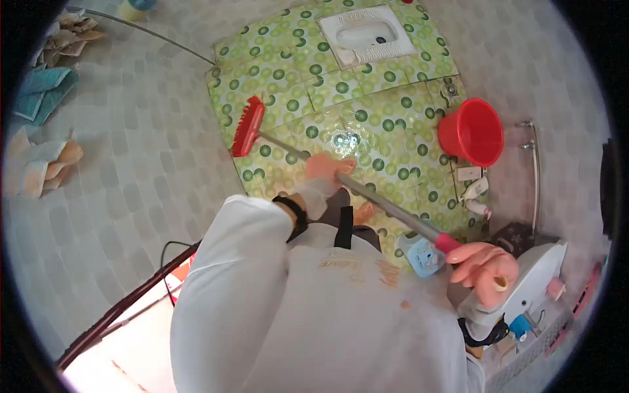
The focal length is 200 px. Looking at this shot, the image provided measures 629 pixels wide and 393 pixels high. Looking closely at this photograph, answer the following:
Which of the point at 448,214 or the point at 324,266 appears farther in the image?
the point at 448,214

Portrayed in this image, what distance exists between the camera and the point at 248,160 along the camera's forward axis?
1233 millimetres

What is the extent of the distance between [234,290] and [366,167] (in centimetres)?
110.6

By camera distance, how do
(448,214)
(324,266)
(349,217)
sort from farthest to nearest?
(448,214) → (349,217) → (324,266)

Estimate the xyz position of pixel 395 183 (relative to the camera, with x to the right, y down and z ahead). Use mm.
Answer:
(520, -46, 1144)

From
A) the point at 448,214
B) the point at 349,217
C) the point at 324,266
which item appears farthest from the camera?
the point at 448,214

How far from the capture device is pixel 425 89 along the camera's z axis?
99.9cm

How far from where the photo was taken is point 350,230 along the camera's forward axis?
42.0 cm

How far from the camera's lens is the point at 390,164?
112.0 centimetres

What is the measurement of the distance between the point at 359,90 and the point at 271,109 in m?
0.53

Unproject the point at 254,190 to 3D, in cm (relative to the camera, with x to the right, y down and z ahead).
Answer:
(-35.2, 0.2, 125.4)

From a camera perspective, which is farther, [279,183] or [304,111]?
[279,183]

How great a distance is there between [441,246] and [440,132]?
1110mm

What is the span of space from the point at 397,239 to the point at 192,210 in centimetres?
117.6

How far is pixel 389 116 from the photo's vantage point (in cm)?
106.1

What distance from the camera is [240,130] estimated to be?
1.16m

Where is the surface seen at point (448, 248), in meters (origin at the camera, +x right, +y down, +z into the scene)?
(0.192, 0.080, 0.222)

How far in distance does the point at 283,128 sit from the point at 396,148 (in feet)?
2.25

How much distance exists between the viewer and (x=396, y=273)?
20.9 cm

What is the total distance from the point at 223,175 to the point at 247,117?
1.274ft

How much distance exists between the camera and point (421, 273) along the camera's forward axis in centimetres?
101.5

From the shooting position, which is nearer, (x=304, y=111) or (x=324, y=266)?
(x=324, y=266)

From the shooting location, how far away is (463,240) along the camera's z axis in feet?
3.70
